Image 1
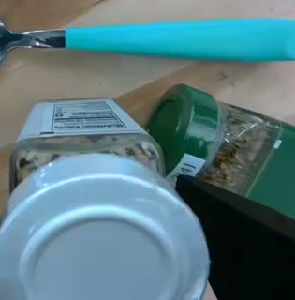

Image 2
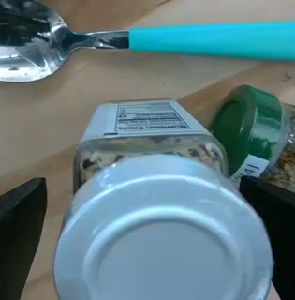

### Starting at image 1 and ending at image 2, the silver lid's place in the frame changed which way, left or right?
right

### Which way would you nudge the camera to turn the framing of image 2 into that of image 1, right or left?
right

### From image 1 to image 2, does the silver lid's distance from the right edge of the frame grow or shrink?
shrink

